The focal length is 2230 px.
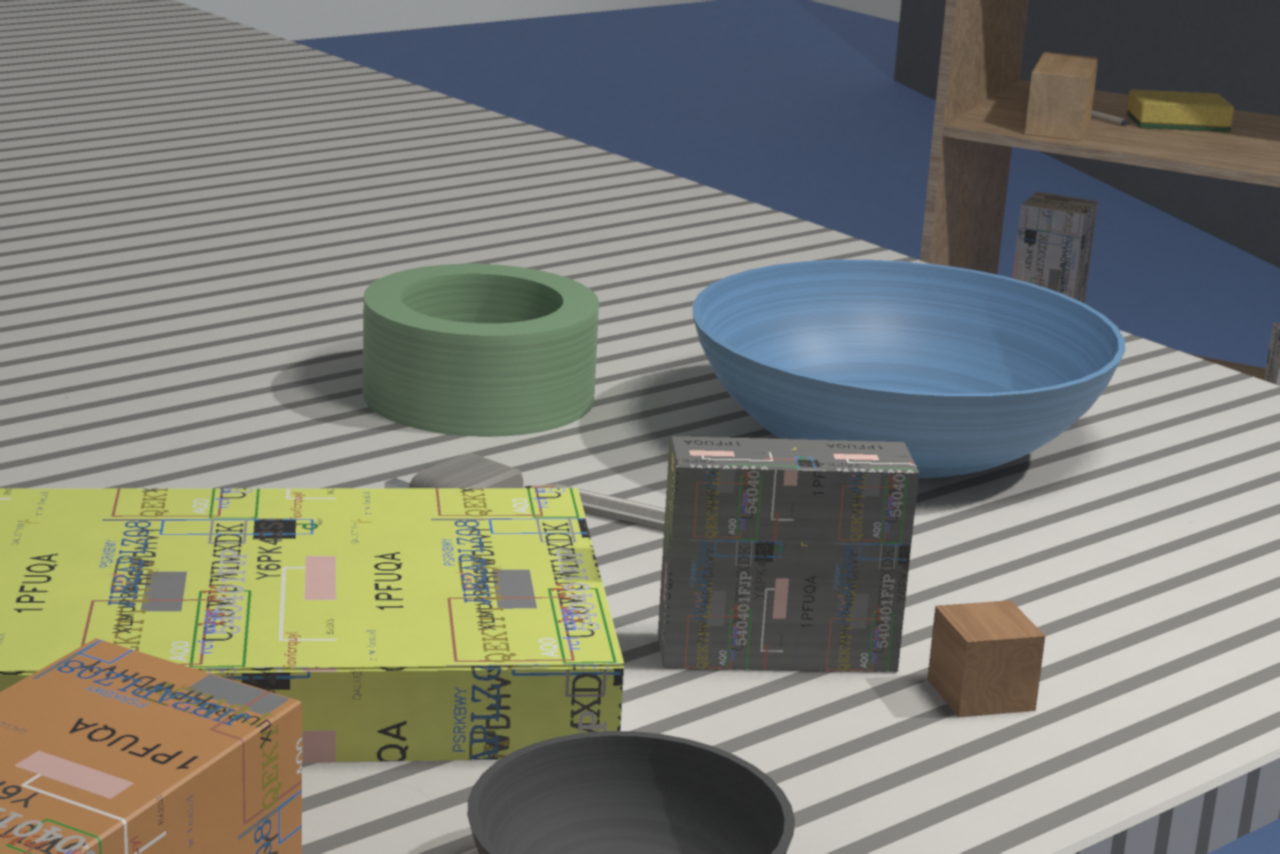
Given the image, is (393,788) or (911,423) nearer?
(393,788)

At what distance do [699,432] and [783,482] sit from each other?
24.9 centimetres

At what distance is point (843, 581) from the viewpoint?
30.96 inches

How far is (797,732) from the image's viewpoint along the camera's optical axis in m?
0.756

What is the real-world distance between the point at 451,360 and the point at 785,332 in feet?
0.569

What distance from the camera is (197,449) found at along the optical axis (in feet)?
3.173

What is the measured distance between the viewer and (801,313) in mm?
1074

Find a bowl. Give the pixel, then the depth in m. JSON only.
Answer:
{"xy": [907, 351], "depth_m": 1.078}

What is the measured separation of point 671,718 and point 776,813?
11.4 cm

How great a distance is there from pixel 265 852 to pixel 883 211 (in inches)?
159.22

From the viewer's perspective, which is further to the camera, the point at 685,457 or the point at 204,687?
the point at 685,457

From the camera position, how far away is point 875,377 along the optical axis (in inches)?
42.14

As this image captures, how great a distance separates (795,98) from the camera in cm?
555.8

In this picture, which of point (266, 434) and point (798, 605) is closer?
point (798, 605)

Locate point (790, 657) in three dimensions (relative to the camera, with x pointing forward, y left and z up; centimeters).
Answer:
(79.6, -5.4, -8.2)

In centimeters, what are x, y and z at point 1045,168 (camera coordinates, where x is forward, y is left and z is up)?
(500.8, -91.3, 58.2)

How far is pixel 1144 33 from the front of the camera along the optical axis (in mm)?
4718

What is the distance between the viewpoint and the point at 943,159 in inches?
99.30
